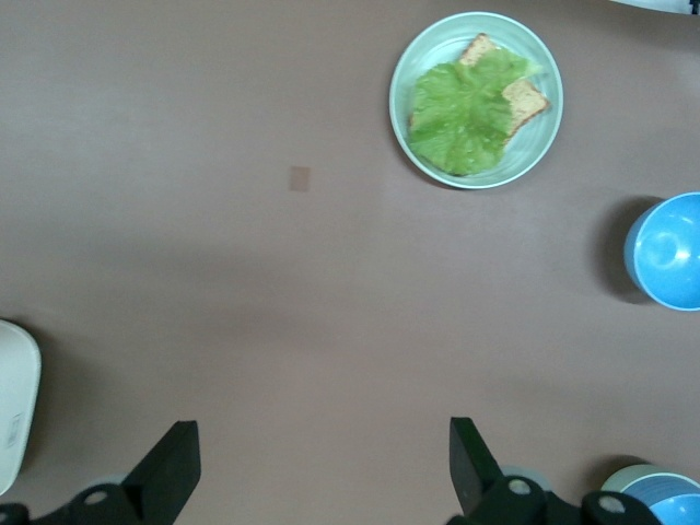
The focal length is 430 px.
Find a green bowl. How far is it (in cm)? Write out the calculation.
Location: (441, 44)
Edges: (389, 100), (562, 100)
Size in pixels = 562 - 389 = 173 px
Actual size ≈ 20.5 cm
Depth = focal length × actual size / size in pixels = 430 × 20.5 / 173 = 51.0 cm
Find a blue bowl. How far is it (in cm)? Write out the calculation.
Location: (662, 245)
Edges: (662, 202), (662, 304)
Size in pixels = 304 - 202 = 102 px
Actual size ≈ 11.9 cm
Depth = focal length × actual size / size in pixels = 430 × 11.9 / 102 = 50.2 cm
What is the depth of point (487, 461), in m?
0.118
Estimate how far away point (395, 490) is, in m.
0.558
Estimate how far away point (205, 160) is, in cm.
51.9
